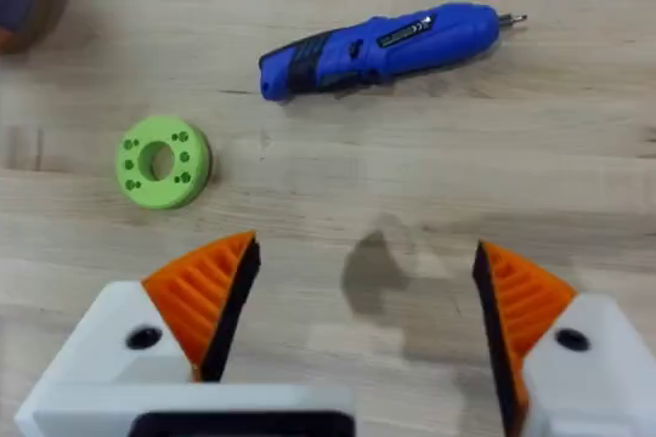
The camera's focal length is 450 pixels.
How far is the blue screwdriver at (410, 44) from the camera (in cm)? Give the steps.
Real span ≈ 22.2 cm
Edges: (261, 72), (512, 25)
Span in the image = √((512 − 261)² + (72 − 25)²) = 255 px
Depth = focal length × real span ÷ span in the image = 450 × 22.2 ÷ 255 = 39.2 cm
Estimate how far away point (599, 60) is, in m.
0.370
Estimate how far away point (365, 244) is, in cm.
39.3
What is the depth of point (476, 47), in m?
0.359
